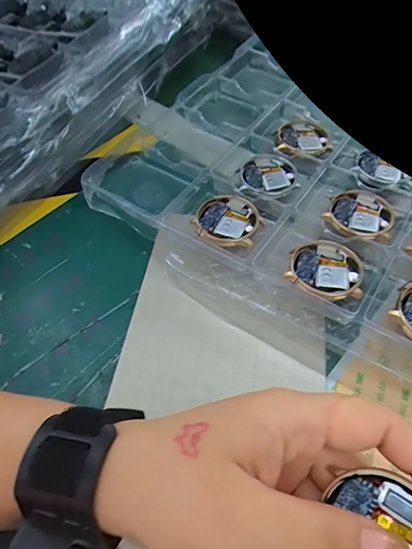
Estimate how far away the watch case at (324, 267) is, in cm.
23.6
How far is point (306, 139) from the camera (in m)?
0.31
